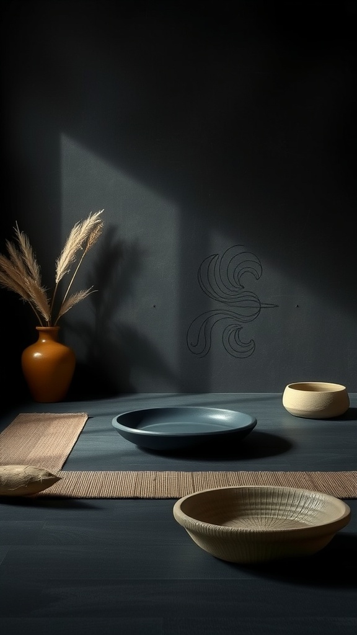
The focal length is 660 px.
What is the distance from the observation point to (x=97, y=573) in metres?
1.40

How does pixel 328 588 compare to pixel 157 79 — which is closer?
pixel 328 588

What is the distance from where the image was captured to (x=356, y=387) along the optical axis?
13.2 ft

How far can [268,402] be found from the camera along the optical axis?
3.64 m

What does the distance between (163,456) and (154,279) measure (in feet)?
5.77

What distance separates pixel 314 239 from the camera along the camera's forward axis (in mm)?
3996

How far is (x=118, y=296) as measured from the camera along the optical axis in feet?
13.1

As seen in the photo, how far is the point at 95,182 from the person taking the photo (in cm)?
396

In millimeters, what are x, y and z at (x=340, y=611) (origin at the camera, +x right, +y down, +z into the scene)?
(299, 542, 1226)

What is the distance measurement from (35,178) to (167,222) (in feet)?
2.70

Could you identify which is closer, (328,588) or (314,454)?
(328,588)

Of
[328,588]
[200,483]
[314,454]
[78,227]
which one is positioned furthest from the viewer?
[78,227]

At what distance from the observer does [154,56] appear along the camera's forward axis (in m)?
3.93

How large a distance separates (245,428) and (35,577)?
1.18 m

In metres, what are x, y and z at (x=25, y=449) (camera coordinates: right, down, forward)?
(-0.58, 0.50, 2.51)

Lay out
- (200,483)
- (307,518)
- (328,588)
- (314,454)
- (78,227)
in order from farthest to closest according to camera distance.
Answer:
(78,227) → (314,454) → (200,483) → (307,518) → (328,588)

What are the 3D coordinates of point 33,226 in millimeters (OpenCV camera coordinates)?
(-864, -540, 3949)

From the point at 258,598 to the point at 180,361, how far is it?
108 inches

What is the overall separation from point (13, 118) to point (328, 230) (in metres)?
1.99

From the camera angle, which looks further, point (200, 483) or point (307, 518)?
point (200, 483)

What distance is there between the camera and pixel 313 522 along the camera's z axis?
5.05ft

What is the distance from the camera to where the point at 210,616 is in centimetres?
122

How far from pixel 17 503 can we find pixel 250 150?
108 inches
